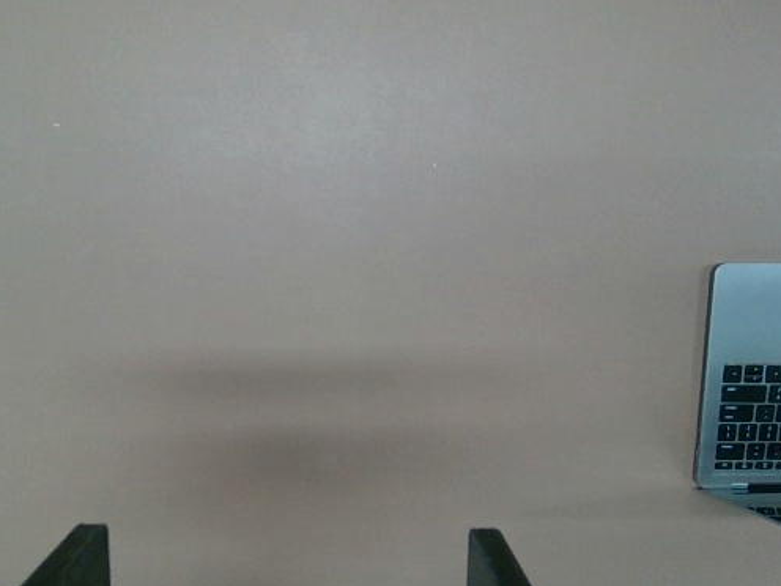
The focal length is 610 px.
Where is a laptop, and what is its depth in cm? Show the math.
Position in the image: (762, 405)
Edge pixels: (761, 263), (761, 514)
Size in pixels = 514 − 263 = 251 px
Actual size ≈ 23.1 cm
Distance = focal length × actual size ÷ size in pixels = 610 × 23.1 ÷ 251 = 56.1 cm
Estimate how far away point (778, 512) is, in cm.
55.4
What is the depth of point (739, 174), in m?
0.528
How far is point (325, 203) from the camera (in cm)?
53.3
